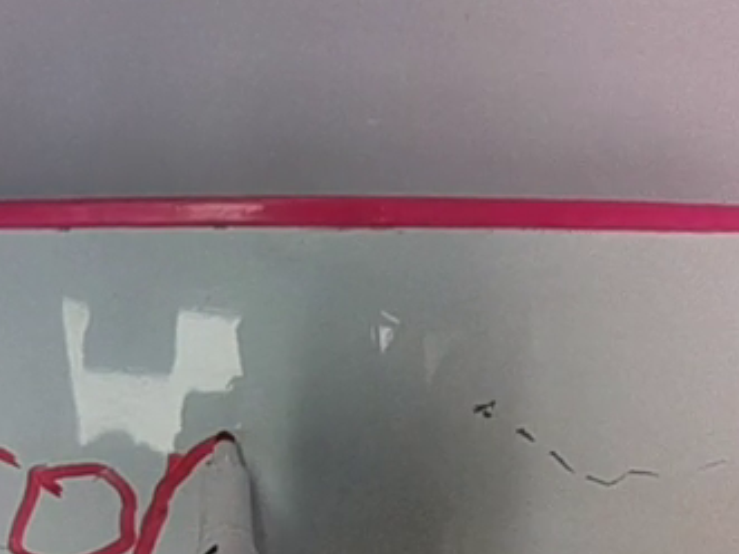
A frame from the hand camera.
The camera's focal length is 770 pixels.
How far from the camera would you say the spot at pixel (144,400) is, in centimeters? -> around 14.6 cm
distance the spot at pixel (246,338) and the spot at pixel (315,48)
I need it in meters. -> around 0.387 m
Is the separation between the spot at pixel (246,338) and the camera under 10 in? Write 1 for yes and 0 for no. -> 1
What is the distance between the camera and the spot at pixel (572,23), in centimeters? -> around 46.0 cm
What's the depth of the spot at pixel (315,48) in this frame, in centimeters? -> around 49.7 cm
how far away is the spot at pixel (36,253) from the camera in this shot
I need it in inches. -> around 5.6 in
